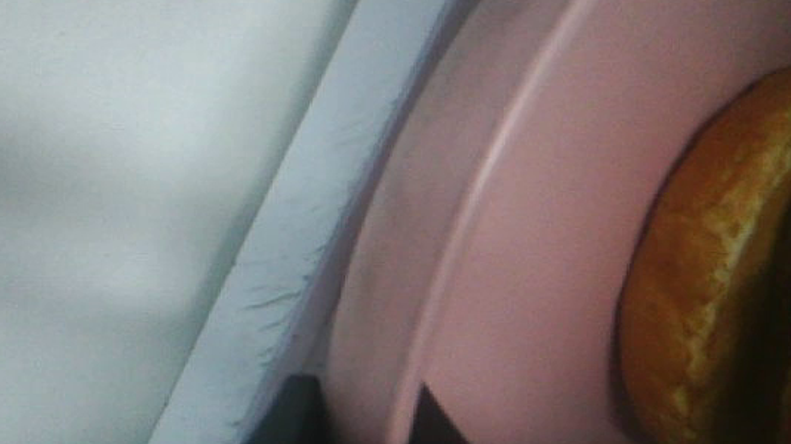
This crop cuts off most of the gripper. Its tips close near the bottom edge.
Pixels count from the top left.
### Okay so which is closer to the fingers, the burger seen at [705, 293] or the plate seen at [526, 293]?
plate

